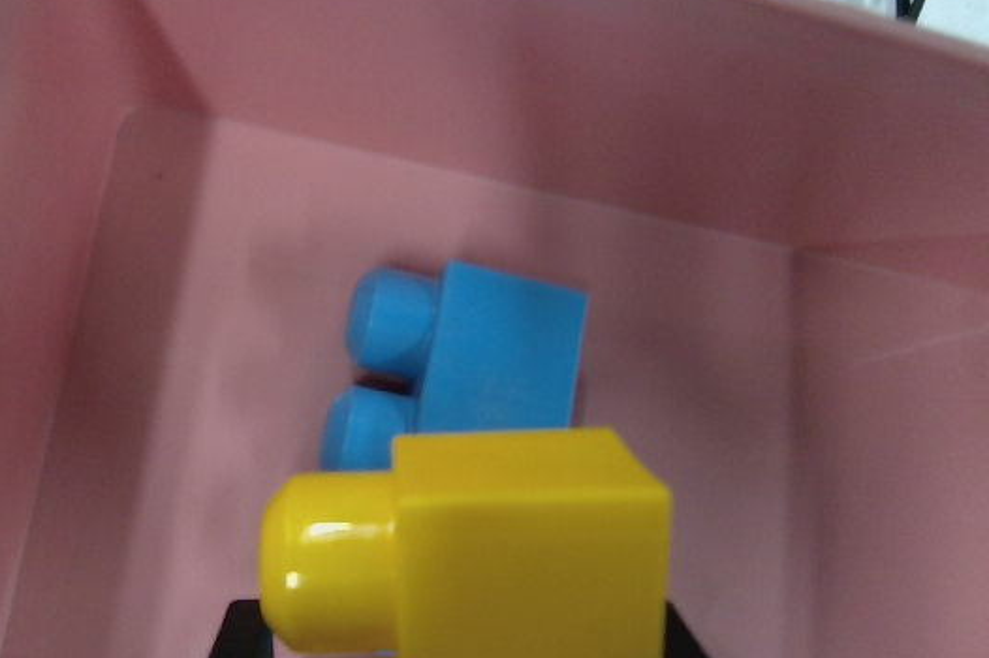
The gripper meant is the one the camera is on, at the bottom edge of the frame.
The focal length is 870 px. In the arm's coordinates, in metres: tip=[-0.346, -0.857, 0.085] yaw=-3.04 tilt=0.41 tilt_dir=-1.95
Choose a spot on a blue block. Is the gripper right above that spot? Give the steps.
Blue block: at (493, 354)
Going straight down, the gripper lands at: (459, 633)
Error right in the picture ≈ 0.022 m
Error up in the picture ≈ 0.062 m
Picture right, in the arm's axes = (cos(yaw), sin(yaw)) = (cos(-3.04), sin(-3.04)) = (-0.995, -0.101)
Picture up, in the arm's axes = (-sin(yaw), cos(yaw)) = (0.101, -0.995)
Move = error right × picture right + error up × picture up = 0.022 × (-0.995, -0.101) + 0.062 × (0.101, -0.995) = (-0.016, -0.064) m
New position = tip + move = (-0.346, -0.857) + (-0.016, -0.064) = (-0.362, -0.921) m
Length of the move = √((-0.016)² + (-0.064)²) = 0.066 m
Lined up (within 0.02 m)? 0.066 ≥ 0.02, so no
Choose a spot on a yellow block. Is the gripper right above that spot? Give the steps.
Yellow block: at (470, 591)
Going straight down, the gripper lands at: (459, 633)
Error right in the picture ≈ -0.009 m
Error up in the picture ≈ 0.009 m
Picture right, in the arm's axes = (cos(yaw), sin(yaw)) = (cos(-3.04), sin(-3.04)) = (-0.995, -0.101)
Picture up, in the arm's axes = (-sin(yaw), cos(yaw)) = (0.101, -0.995)
Move = error right × picture right + error up × picture up = -0.009 × (-0.995, -0.101) + 0.009 × (0.101, -0.995) = (0.010, -0.008) m
New position = tip + move = (-0.346, -0.857) + (0.010, -0.008) = (-0.336, -0.865) m
Length of the move = √(0.010² + (-0.008)²) = 0.013 m
Lined up (within 0.02 m)? 0.013 < 0.02, so yes
